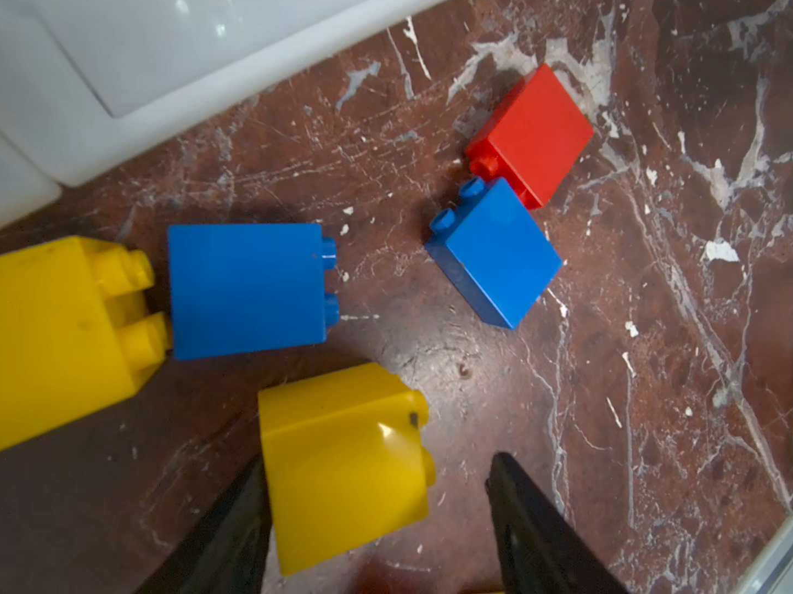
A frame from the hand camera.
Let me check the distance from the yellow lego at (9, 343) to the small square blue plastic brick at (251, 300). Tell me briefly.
Looks like 4.5cm.
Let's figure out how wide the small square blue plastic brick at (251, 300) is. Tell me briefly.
About 3.8cm across.
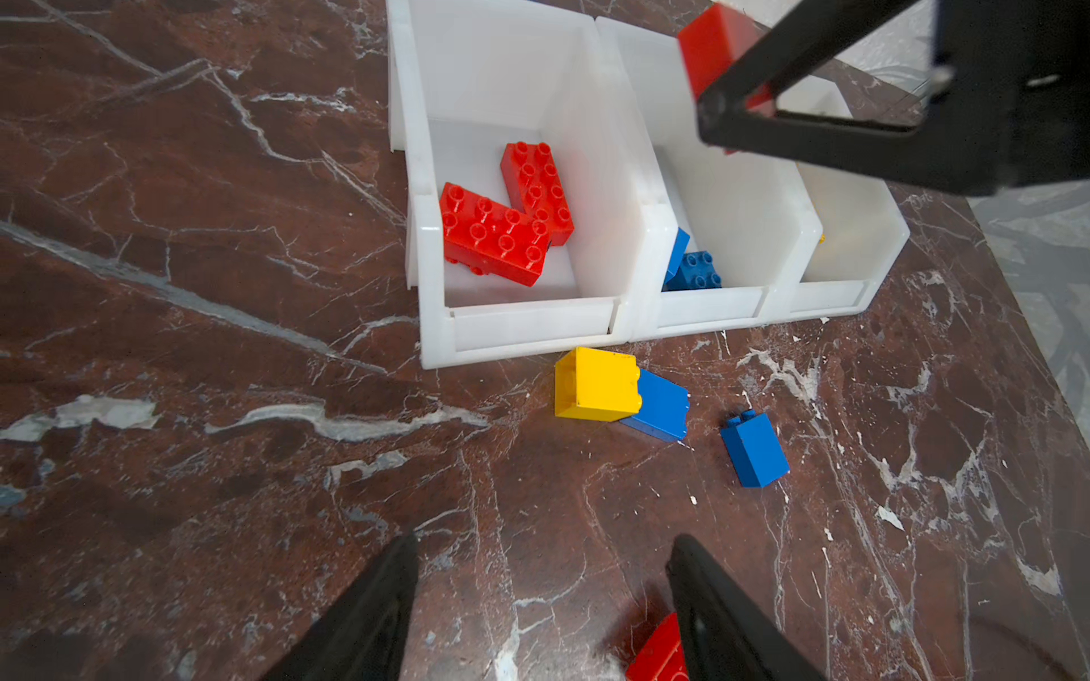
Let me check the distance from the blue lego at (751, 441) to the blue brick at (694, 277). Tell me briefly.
Looks like 11.0cm.
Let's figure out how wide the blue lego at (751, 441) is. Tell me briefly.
About 3.6cm across.
